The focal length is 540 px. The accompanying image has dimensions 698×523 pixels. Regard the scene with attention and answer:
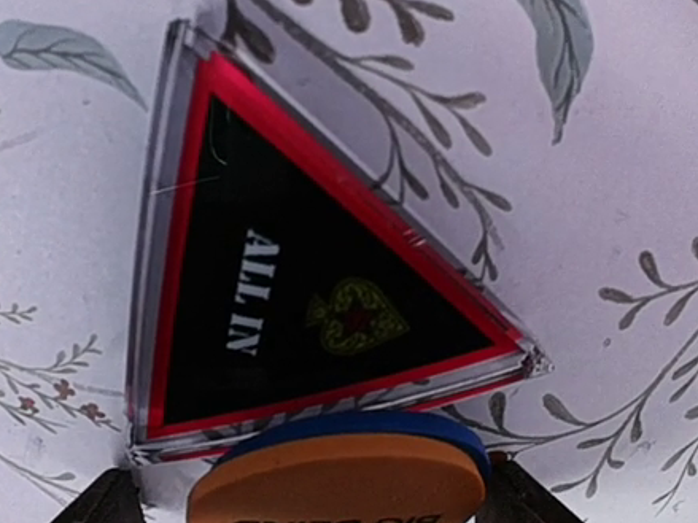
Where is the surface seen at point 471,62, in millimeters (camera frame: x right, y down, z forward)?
(16, -25, 64)

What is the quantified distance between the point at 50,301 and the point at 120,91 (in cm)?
3.5

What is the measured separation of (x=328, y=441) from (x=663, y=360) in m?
0.065

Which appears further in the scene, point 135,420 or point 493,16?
point 135,420

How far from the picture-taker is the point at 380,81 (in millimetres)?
65

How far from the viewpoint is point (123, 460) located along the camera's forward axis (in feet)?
0.298

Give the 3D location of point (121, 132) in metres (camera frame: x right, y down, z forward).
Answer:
(-0.029, -0.017, 0.065)

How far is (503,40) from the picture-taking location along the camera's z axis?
0.063 m

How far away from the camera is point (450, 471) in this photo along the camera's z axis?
7.8 centimetres

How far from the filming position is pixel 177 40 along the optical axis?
6.0cm

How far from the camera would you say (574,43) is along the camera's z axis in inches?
2.52

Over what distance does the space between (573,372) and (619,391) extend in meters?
0.014

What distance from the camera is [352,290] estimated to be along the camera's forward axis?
0.072 meters

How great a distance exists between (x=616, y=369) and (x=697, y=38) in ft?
0.189

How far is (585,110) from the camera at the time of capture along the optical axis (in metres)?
0.068
